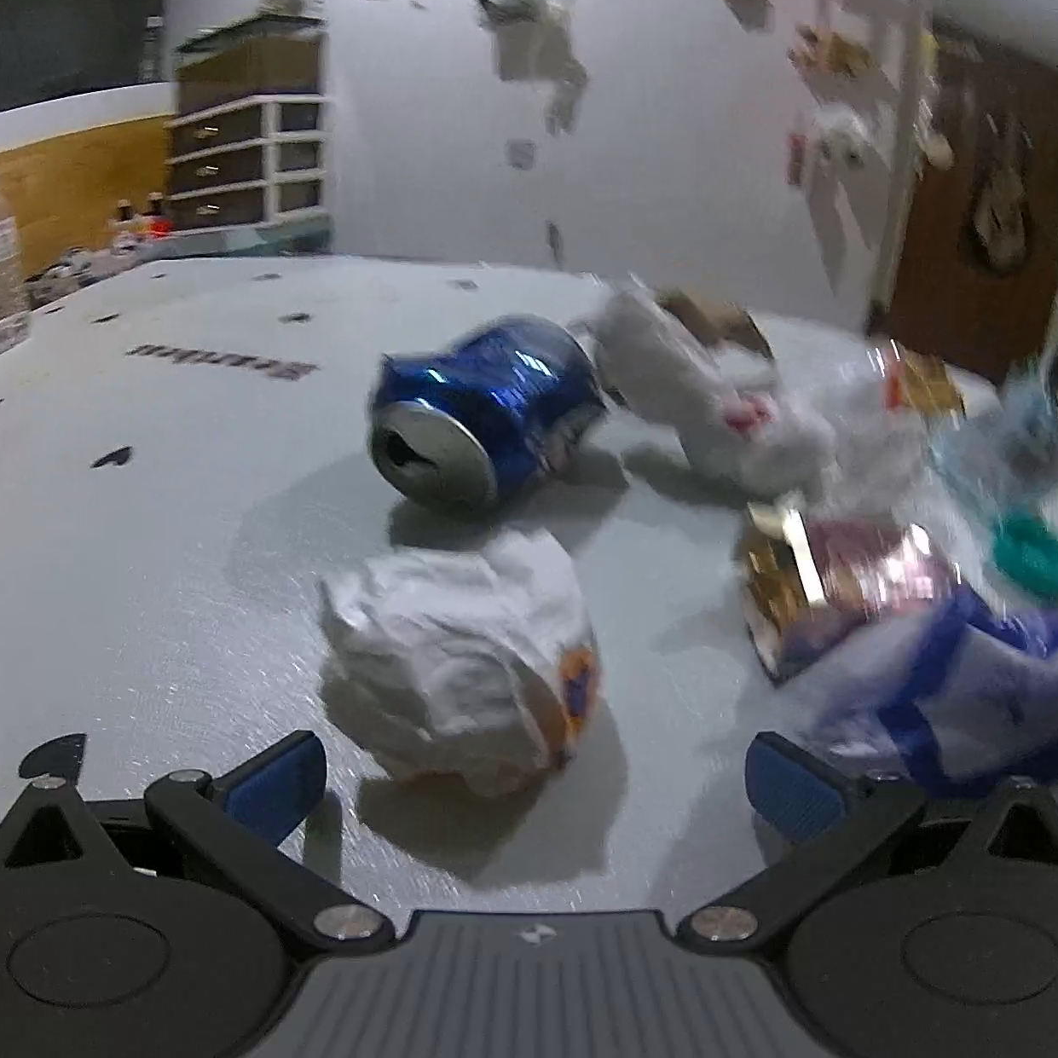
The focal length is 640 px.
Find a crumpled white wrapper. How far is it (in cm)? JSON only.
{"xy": [457, 658], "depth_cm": 13.7}
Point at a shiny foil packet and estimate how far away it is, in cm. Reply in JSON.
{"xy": [836, 581], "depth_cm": 18.2}
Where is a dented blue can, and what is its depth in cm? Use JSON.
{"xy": [482, 424], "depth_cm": 22.1}
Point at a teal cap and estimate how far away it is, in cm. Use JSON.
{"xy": [1037, 556], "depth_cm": 23.7}
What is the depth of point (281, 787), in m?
0.117
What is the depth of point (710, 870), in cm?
14.0
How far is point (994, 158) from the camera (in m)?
1.816
